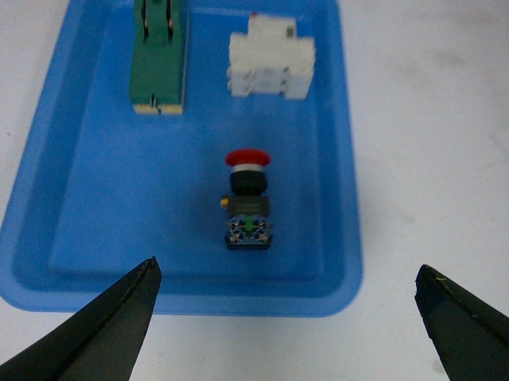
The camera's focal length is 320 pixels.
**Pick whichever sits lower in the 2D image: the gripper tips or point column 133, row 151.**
In the 2D image, the gripper tips appear lower than point column 133, row 151.

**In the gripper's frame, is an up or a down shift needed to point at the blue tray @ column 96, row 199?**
For pointing at the blue tray @ column 96, row 199, the required vertical shift in the gripper's frame is down.

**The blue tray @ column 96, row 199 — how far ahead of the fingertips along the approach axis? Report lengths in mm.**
Close to 153 millimetres.

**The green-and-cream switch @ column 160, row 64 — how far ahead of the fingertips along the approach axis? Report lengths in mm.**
Close to 223 millimetres.

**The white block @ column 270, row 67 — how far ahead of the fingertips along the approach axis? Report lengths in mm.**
Close to 221 millimetres.

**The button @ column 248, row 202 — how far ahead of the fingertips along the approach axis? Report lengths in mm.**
Close to 126 millimetres.

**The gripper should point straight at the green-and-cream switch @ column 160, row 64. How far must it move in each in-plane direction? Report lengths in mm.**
Just 92 millimetres to the left and 30 millimetres up.

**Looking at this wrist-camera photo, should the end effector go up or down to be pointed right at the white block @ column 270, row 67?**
Camera frame says up.

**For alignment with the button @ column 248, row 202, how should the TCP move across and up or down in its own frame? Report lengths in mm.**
Aligning the claw with the button @ column 248, row 202 in the gripper frame takes 13 millimetres to the left and 55 millimetres down.

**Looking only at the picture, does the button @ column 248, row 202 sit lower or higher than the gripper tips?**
In the picture, the button @ column 248, row 202 appears higher than the gripper tips.

